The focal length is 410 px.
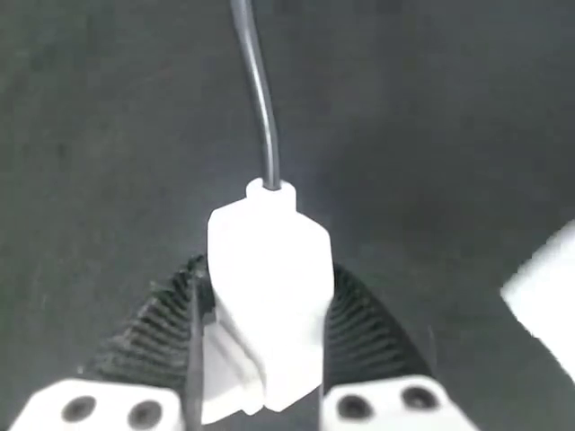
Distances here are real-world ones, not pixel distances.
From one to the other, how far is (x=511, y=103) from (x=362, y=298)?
9.3 centimetres

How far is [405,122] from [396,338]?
0.084 meters

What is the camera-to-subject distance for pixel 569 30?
0.432 feet

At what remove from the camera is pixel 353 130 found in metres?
0.148

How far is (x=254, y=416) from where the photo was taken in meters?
0.216

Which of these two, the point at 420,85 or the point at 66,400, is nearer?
the point at 66,400

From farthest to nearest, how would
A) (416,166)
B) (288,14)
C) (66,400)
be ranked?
(416,166) → (288,14) → (66,400)

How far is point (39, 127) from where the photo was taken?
0.492 feet

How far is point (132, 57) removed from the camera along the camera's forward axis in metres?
0.138

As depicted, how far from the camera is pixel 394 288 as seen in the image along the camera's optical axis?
0.590 feet

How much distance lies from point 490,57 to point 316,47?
0.058 m

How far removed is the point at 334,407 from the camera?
7.5 cm

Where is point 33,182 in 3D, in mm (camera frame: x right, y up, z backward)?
(-97, 10, -160)

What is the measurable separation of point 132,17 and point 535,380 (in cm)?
23.8

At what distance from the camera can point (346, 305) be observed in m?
0.102

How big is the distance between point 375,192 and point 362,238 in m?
0.021

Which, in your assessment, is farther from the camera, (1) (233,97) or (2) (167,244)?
(2) (167,244)

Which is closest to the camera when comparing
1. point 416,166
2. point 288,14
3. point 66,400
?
point 66,400

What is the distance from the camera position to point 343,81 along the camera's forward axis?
140 mm

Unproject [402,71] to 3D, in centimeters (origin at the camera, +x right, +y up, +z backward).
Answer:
(4.1, 4.7, -13.9)

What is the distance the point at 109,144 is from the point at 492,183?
0.146 m

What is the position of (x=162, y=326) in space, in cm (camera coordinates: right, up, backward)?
(-2.8, -2.7, -9.5)

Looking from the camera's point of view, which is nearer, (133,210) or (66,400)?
(66,400)
